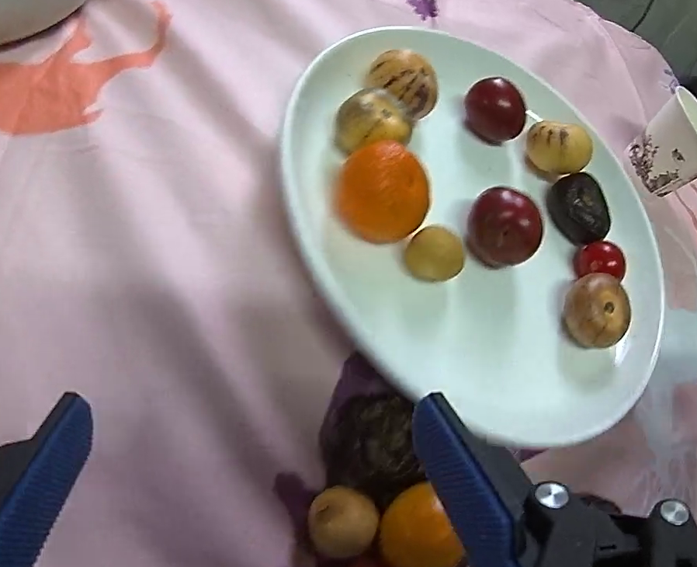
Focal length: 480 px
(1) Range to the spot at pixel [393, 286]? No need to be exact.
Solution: 226 mm
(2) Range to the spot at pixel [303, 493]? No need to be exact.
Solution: 181 mm
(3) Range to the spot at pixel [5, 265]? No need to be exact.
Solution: 168 mm
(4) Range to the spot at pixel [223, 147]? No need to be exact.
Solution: 228 mm
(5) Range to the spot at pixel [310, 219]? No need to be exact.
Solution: 206 mm
